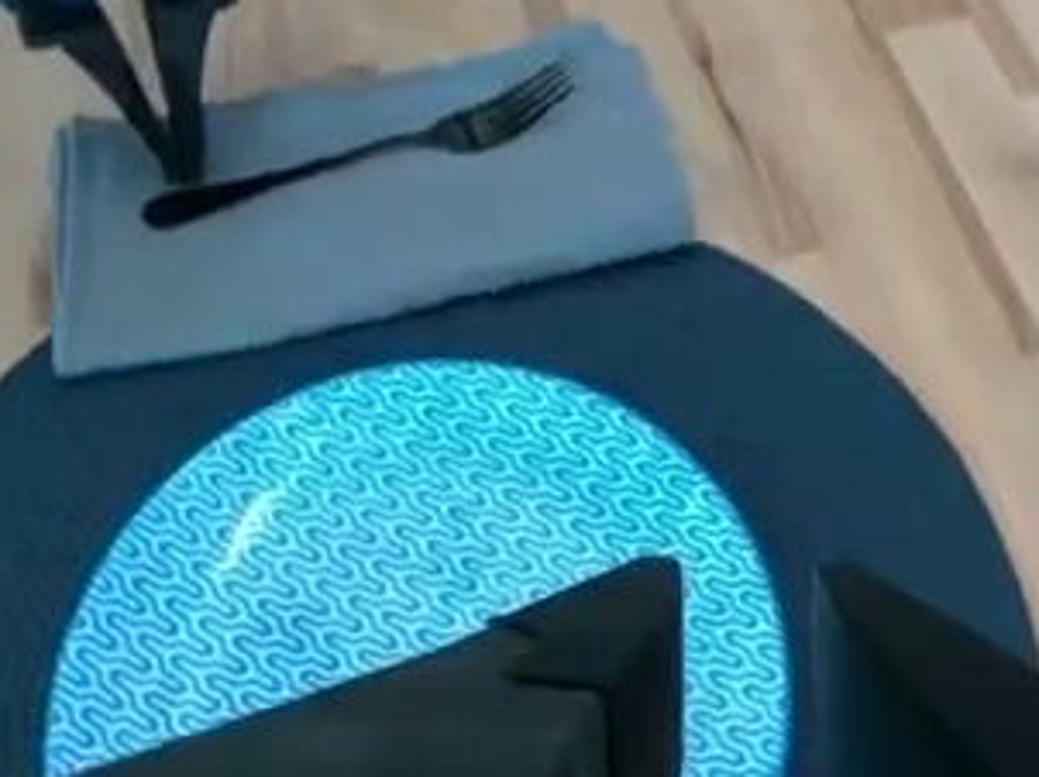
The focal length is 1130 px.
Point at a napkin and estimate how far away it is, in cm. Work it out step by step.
Location: (366, 211)
Opposite edges: (55, 253), (671, 140)
Size in the image = sqrt((671 - 55)^2 + (253 - 140)^2) = 626 px
Actual size ≈ 24.1 cm
Distance = focal length * actual size / size in the image = 1130 * 24.1 / 626 = 43.5 cm
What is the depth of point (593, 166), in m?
0.446
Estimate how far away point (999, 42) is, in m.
0.498
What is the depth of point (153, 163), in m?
0.447
